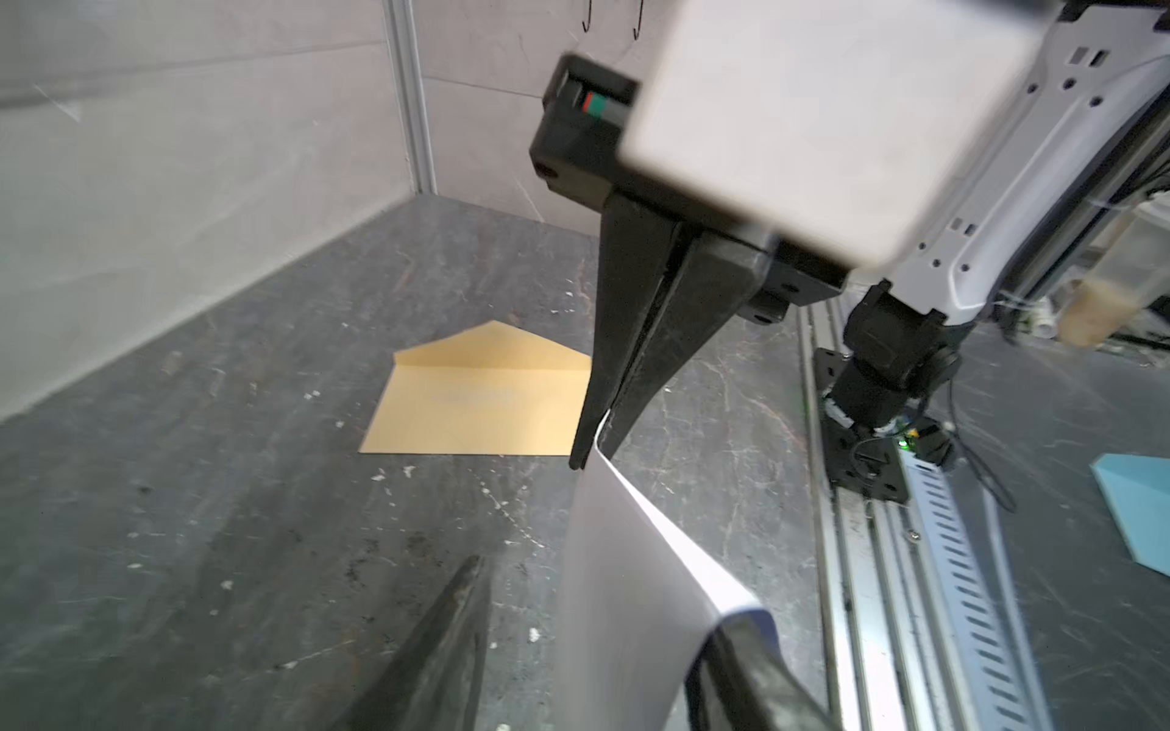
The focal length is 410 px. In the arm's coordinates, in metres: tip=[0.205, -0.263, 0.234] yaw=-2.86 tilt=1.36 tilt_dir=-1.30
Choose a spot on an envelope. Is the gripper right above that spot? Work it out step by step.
Envelope: pixel (482, 406)
Where the gripper would land: below the image
Error right in the image: about -0.090 m
Error up in the image: about 0.256 m
Image right, in the arm's axes = (cos(yaw), sin(yaw)) = (cos(-2.86), sin(-2.86)) = (-0.961, -0.278)
Image up, in the arm's axes = (-sin(yaw), cos(yaw)) = (0.278, -0.961)
Move = error right * image right + error up * image up = -0.090 * (-0.961, -0.278) + 0.256 * (0.278, -0.961) = (0.158, -0.221) m
Target = tip + move = (0.205, -0.263) + (0.158, -0.221) = (0.363, -0.484) m
Length of the move = sqrt(0.158^2 + (-0.221)^2) = 0.272 m
Lined up (within 0.02 m)? 0.272 >= 0.02, so no
